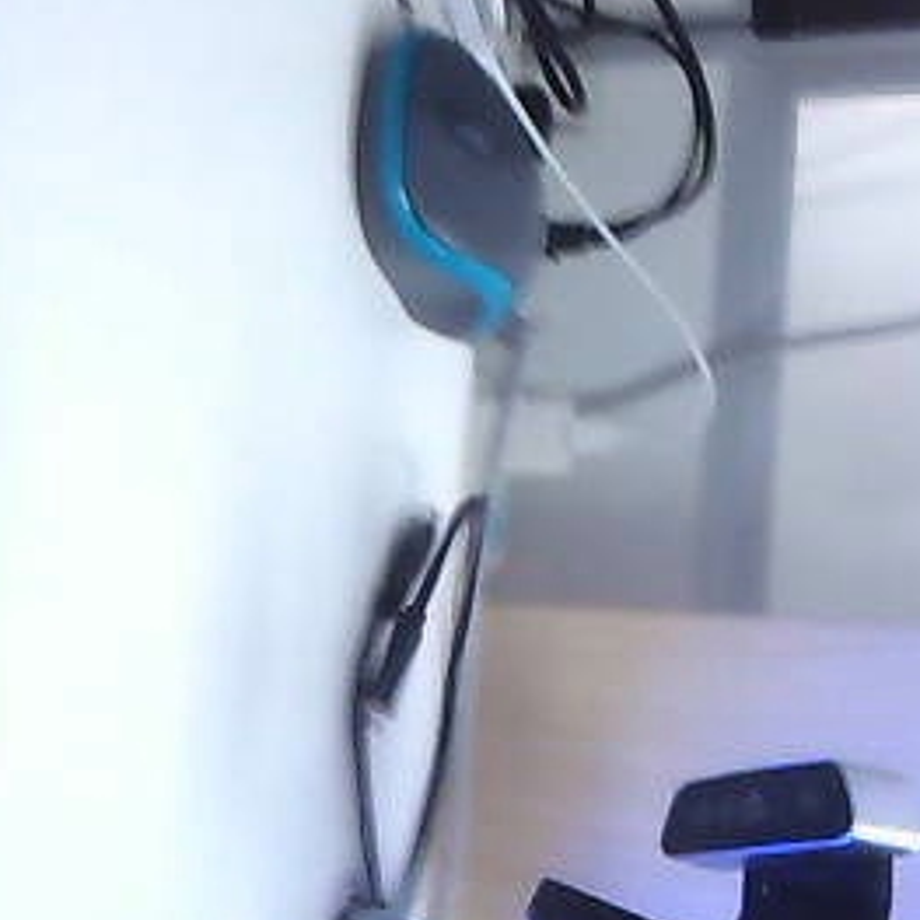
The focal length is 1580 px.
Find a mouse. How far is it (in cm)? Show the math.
Location: (449, 159)
Opposite edges: (451, 40), (451, 334)
Span in pixels = 334 - 40 = 294 px
Real span ≈ 8.2 cm
Distance from the camera = focal length * real span / span in pixels = 1580 * 8.2 / 294 = 44.1 cm
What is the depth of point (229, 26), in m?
0.332
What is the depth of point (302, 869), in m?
0.419
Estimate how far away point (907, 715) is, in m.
0.625
